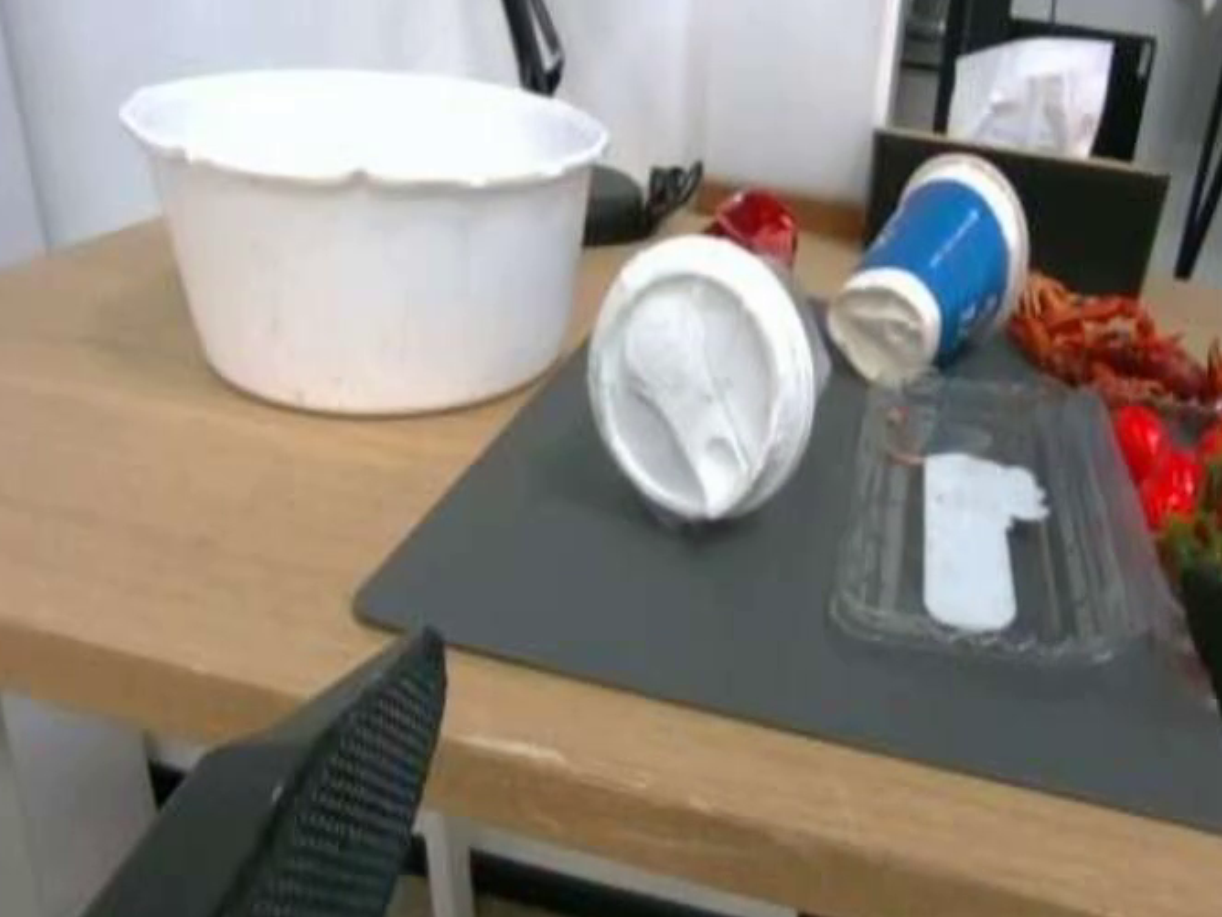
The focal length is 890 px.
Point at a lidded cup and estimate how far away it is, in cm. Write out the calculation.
Location: (699, 372)
Edges: (588, 349), (814, 411)
Size in pixels = √((814 - 588)² + (411 - 349)²) = 234 px
Actual size ≈ 9.1 cm
Depth = focal length · actual size / size in pixels = 890 · 9.1 / 234 = 34.6 cm
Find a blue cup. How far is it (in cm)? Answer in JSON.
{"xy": [937, 264], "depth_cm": 49.9}
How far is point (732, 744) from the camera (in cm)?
27.5
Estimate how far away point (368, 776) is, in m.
0.095
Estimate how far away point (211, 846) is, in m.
0.076
